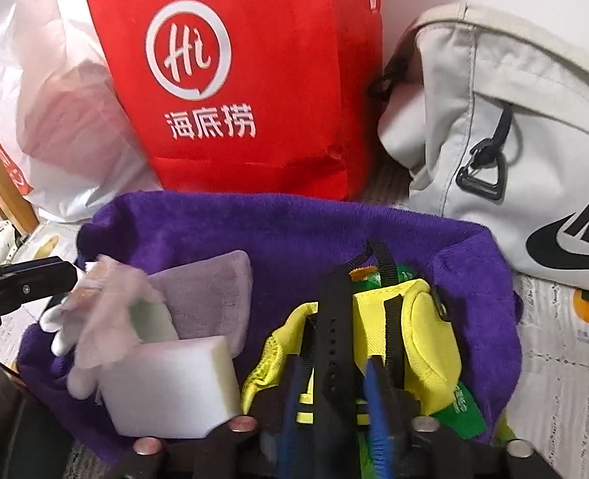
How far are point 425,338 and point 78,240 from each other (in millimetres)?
287

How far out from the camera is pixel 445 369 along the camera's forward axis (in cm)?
10.9

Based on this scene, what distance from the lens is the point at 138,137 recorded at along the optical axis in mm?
297

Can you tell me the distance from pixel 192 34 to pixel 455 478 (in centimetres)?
26.7

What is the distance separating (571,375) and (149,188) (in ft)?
1.46

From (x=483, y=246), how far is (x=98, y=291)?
24.6cm

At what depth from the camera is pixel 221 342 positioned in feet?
0.49

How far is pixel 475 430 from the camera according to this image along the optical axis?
10.4cm

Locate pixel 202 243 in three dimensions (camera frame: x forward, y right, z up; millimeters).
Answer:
(262, -79, -2)

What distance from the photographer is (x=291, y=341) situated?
158 mm

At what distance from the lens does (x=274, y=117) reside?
0.21 m

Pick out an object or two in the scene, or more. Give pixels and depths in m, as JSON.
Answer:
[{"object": "white sponge block", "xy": [169, 386], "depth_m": 0.143}, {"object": "black watch strap", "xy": [335, 345], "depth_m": 0.141}, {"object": "yellow glove", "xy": [409, 325], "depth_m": 0.123}]

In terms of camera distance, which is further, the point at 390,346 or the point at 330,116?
the point at 330,116

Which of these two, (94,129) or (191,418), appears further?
(94,129)

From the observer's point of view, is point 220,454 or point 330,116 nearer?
point 220,454

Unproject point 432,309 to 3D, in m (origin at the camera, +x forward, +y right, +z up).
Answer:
(0.131, 0.063, -0.031)

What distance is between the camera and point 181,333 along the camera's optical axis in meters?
0.20

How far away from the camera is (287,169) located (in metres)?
0.24
